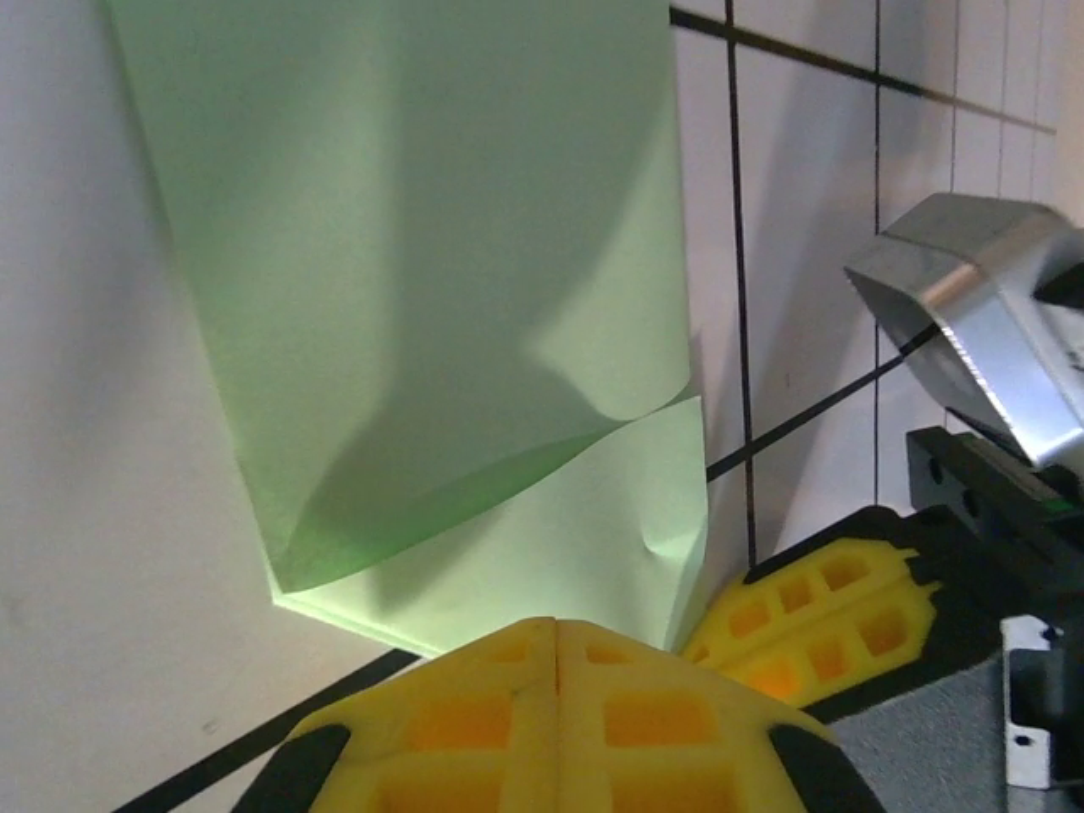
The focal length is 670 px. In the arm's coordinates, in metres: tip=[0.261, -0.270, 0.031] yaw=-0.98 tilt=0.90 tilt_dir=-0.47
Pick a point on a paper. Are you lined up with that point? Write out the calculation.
Paper: pixel (442, 305)
Spot straight below the gripper: (458, 618)
Gap right in the picture ~ -0.003 m
Gap up in the picture ~ 0.049 m
Picture right, in the arm's axes = (cos(yaw), sin(yaw)) = (cos(-0.98), sin(-0.98)) = (0.557, -0.830)
Picture up, in the arm's axes = (-sin(yaw), cos(yaw)) = (0.830, 0.557)
Move = gap right * picture right + gap up * picture up = -0.003 * (0.557, -0.830) + 0.049 * (0.830, 0.557) = (0.039, 0.030) m
Target = tip + move = (0.261, -0.270) + (0.039, 0.030) = (0.300, -0.240) m
Distance to move = sqrt(0.039**2 + 0.030**2) = 0.049 m
Lined up (within 0.02 m)? 0.049 >= 0.02, so no
